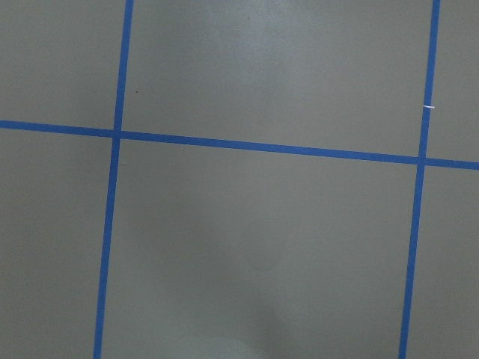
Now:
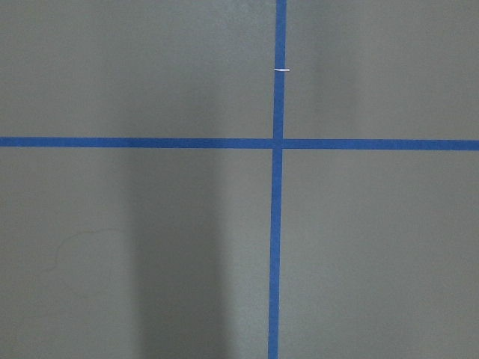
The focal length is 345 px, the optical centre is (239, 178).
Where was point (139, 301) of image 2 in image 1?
[305, 276]
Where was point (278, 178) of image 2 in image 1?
[419, 187]
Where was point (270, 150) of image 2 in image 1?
[415, 166]
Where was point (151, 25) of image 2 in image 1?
[334, 63]
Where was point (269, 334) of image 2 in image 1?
[403, 306]
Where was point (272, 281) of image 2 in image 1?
[408, 265]
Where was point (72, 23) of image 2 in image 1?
[273, 56]
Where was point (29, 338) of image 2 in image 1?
[211, 303]
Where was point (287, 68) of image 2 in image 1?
[433, 105]
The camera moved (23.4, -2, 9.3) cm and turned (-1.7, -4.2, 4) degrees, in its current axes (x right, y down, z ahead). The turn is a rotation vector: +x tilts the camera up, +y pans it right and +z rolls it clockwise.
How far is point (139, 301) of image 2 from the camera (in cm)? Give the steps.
Match in image 1: (305, 276)
Lens distortion: small
With the camera's turn undone = (305, 276) rotated by (1.7, 4.2, -4) degrees = (337, 261)
Shift in x = 337 − 139 = 198 px
Pixels from centre = 337 − 239 = 98 px
Depth = (focal length × move right − pixels from centre × move ahead) / shift = (345 × 23.4 − 98 × 9.3) / 198 = (8073 − 911.4) / 198 = 7161.6 / 198 = 36.2 cm
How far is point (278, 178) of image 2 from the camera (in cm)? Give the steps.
Match in image 1: (419, 187)
Lens distortion: small
With the camera's turn undone = (419, 187) rotated by (1.7, 4.2, -4) degrees = (452, 163)
Shift in x = 452 − 278 = 174 px
Pixels from centre = 452 − 239 = 213 px
Depth = (focal length × move right − pixels from centre × move ahead) / shift = (345 × 23.4 − 213 × 9.3) / 174 = (8073 − 1980.9) / 174 = 6092.1 / 174 = 35.0 cm
